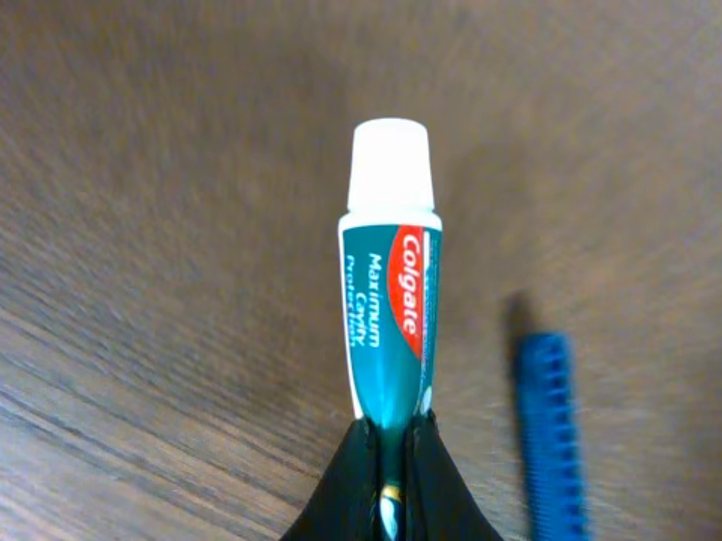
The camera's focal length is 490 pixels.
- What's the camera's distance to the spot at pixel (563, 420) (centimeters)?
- about 12.3 centimeters
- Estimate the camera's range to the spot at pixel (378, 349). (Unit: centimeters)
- about 9.0 centimeters
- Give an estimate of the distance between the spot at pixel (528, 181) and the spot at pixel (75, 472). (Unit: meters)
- about 0.143 meters
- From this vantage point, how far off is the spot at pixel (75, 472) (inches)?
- about 4.8 inches
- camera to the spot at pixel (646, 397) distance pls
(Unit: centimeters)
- about 13.3 centimeters
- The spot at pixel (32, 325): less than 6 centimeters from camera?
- no
